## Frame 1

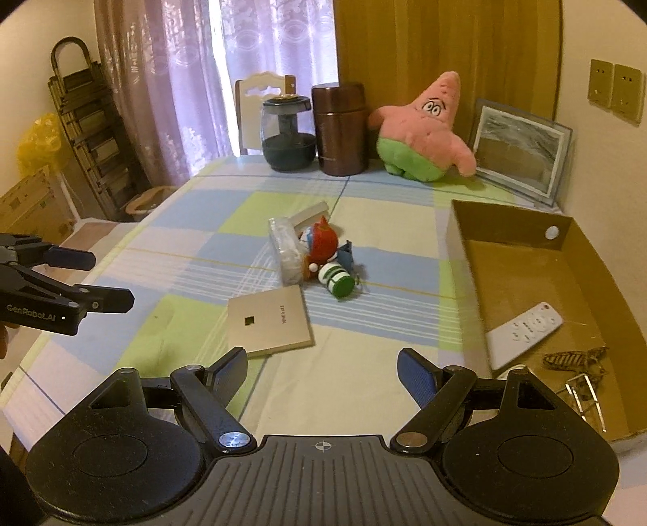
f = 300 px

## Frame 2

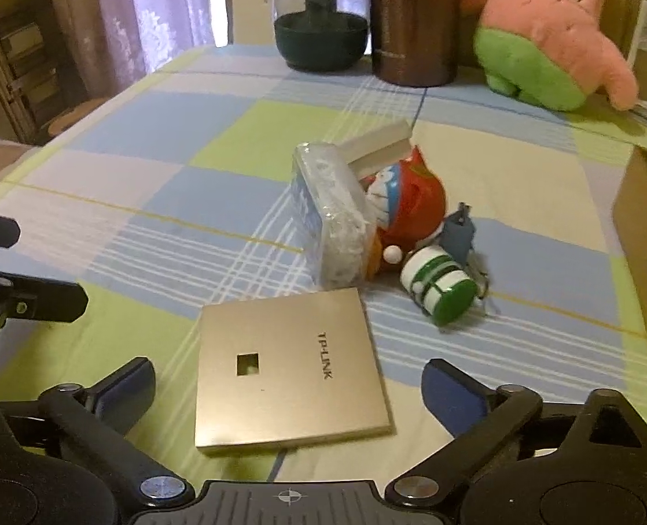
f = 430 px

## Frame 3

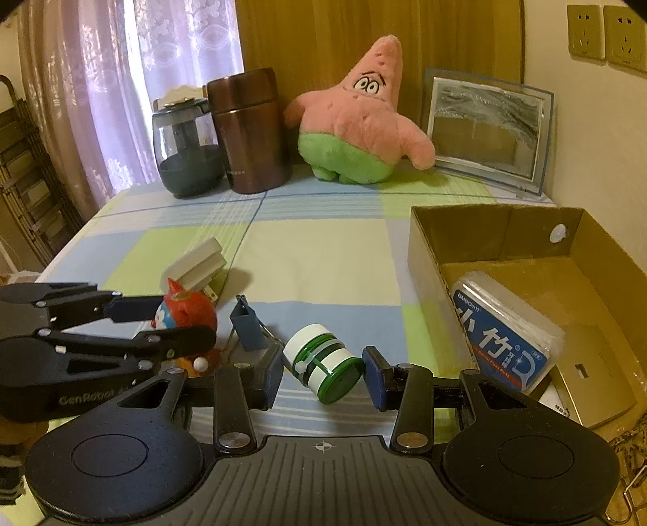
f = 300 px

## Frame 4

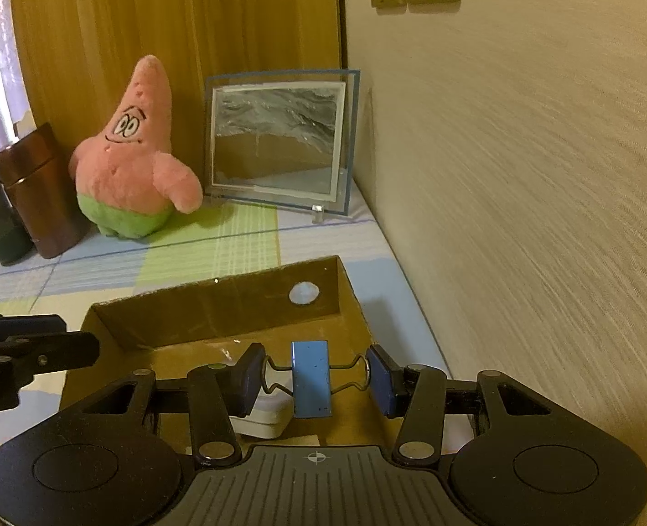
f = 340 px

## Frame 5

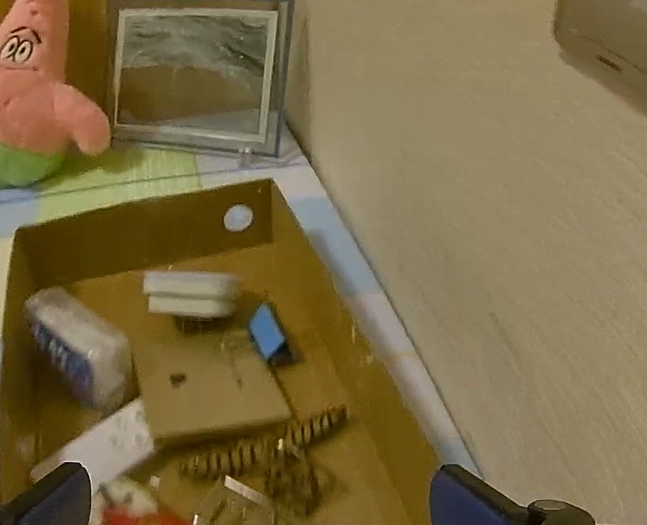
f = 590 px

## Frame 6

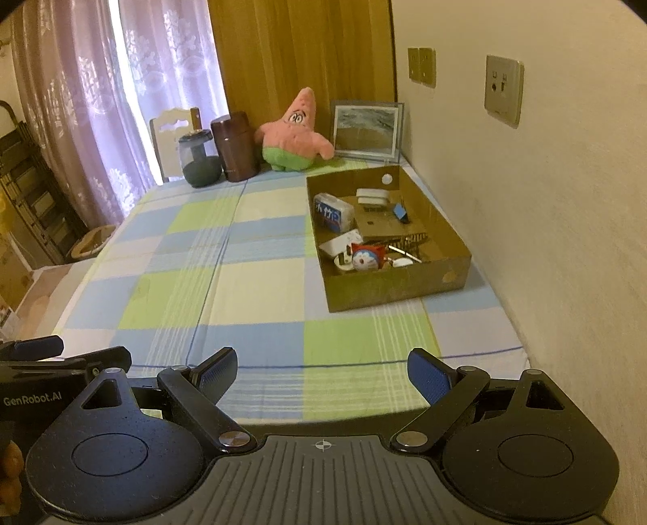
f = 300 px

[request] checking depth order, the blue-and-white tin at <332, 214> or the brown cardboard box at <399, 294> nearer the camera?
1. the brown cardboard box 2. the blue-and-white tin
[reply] 1
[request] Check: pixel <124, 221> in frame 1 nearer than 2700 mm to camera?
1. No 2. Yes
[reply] 2
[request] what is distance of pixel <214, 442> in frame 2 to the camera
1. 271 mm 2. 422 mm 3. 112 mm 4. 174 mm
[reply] 4
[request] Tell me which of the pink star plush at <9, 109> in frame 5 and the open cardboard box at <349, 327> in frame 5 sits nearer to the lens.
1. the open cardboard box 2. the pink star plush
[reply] 1
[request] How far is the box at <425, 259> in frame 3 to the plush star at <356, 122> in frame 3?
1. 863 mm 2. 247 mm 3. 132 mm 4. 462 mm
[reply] 2
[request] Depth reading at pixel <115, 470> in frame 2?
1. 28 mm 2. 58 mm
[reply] 2
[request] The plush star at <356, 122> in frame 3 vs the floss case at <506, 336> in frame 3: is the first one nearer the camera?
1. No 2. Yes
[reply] 1
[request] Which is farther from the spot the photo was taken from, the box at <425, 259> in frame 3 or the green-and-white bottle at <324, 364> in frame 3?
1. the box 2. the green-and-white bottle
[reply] 1
